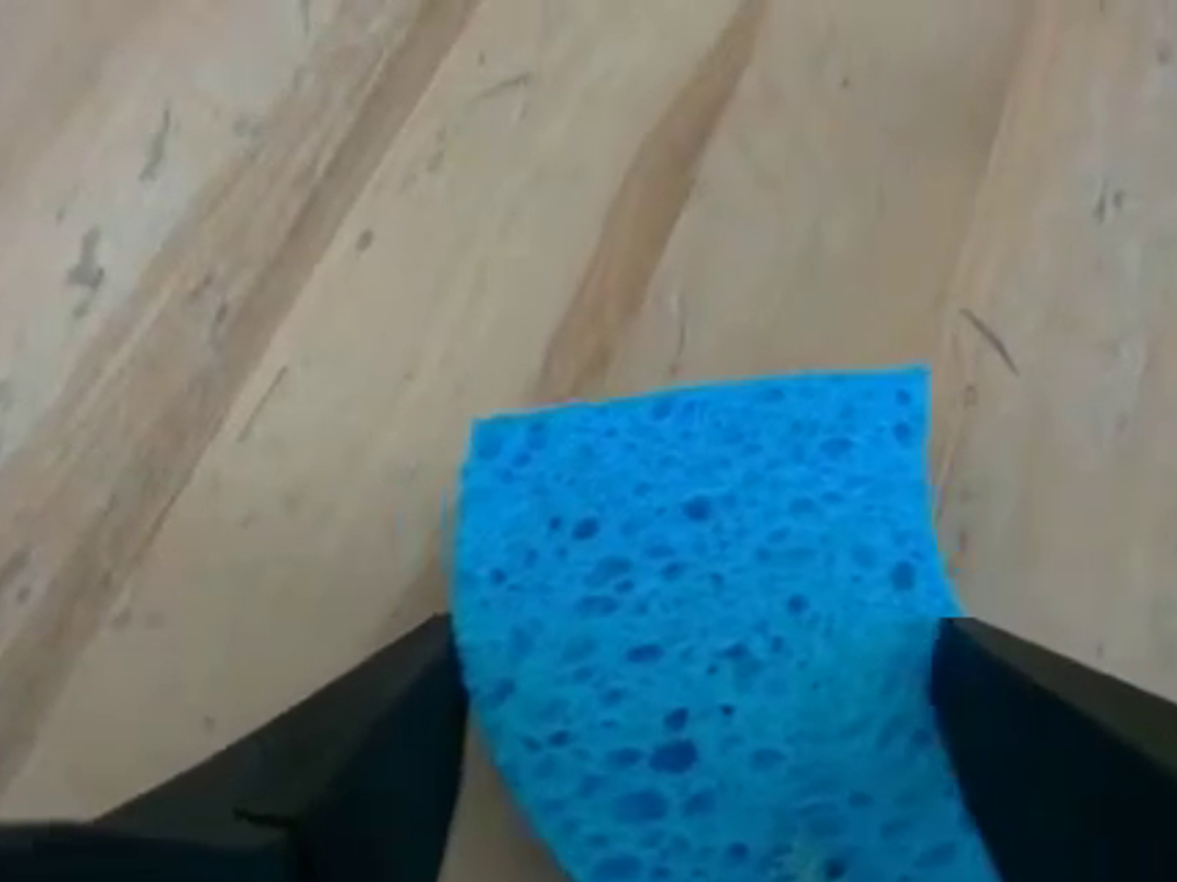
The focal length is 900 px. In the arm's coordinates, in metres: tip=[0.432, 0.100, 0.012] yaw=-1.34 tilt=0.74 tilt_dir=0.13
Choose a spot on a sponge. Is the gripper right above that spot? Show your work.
Sponge: pixel (707, 635)
Going straight down, the gripper lands at: (714, 650)
Offset right in the picture ≈ -0.003 m
Offset up in the picture ≈ 0.000 m
Picture right, in the arm's axes = (cos(yaw), sin(yaw)) = (cos(-1.34), sin(-1.34)) = (0.229, -0.973)
Picture up, in the arm's axes = (-sin(yaw), cos(yaw)) = (0.973, 0.229)
Move = offset right · picture right + offset up · picture up = -0.003 · (0.229, -0.973) + 0.000 · (0.973, 0.229) = (-0.001, 0.003) m
New position = tip + move = (0.432, 0.100) + (-0.001, 0.003) = (0.431, 0.103) m
Distance to move = √((-0.001)² + 0.003²) = 0.003 m
Lined up (within 0.02 m)? 0.003 < 0.02, so yes
